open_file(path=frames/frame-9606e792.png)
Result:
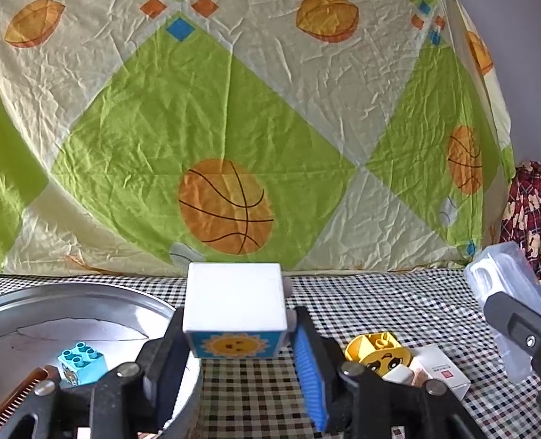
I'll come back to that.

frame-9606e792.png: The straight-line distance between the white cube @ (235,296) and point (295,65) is 45.3 centimetres.
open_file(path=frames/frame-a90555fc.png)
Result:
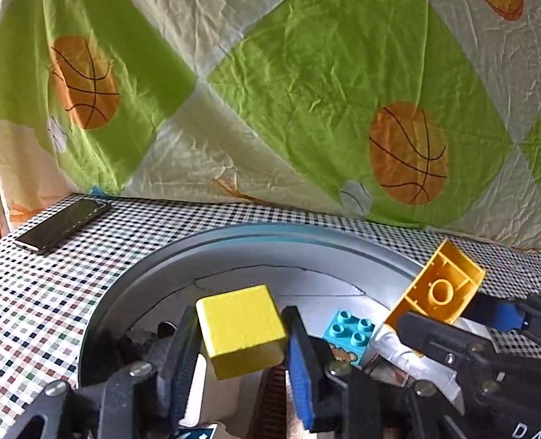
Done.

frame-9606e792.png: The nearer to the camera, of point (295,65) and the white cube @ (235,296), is the white cube @ (235,296).
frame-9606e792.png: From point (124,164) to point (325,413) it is 44.3 centimetres.
